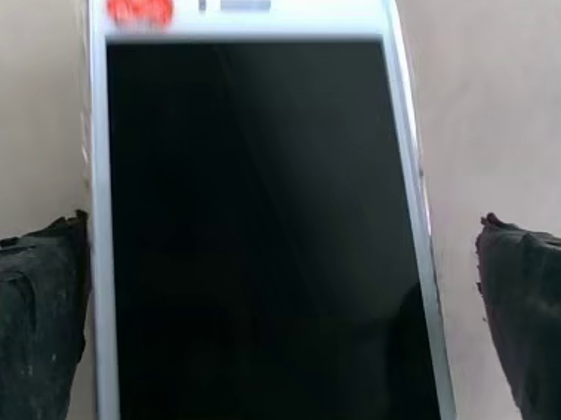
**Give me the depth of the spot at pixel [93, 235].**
Relative to the camera, the spot at pixel [93, 235] sits at a depth of 0.090 metres.

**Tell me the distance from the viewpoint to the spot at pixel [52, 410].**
From where the picture was taken, the spot at pixel [52, 410] is about 0.078 metres away.

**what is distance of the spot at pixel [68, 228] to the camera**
In camera coordinates, the spot at pixel [68, 228] has a depth of 0.095 metres.

